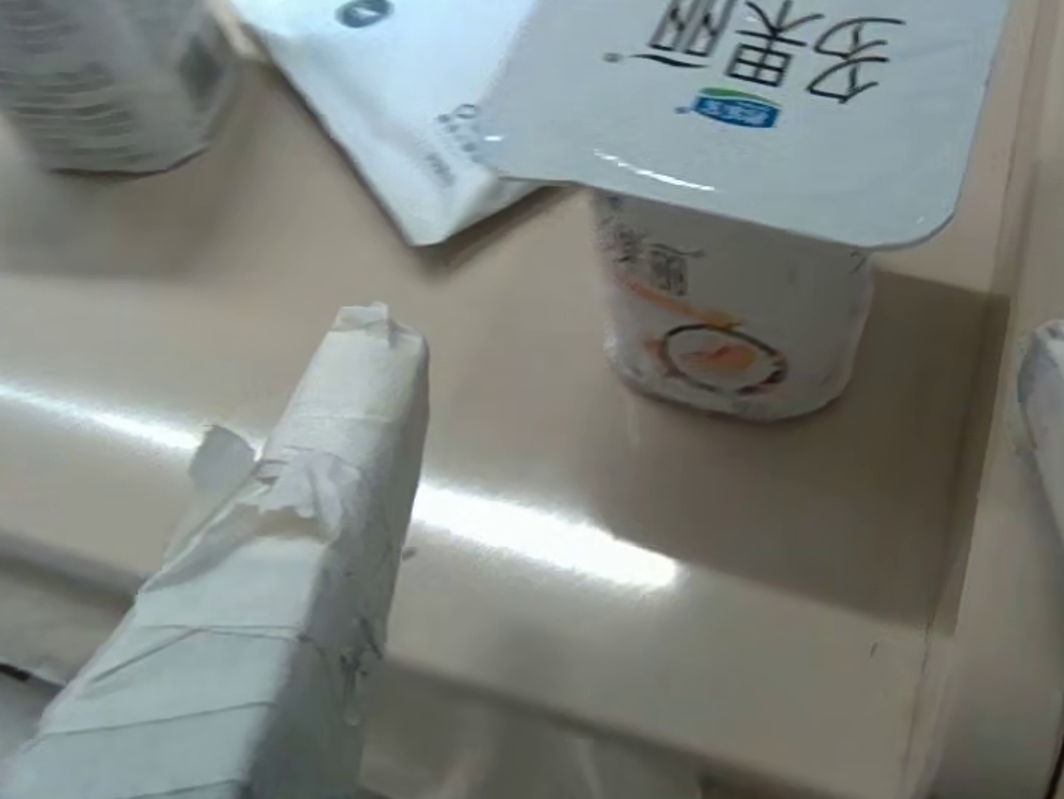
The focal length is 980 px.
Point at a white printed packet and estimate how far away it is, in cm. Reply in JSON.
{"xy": [745, 81], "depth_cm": 12.6}
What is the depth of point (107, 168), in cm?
21.0
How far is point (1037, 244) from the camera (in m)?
0.155
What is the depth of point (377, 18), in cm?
22.6
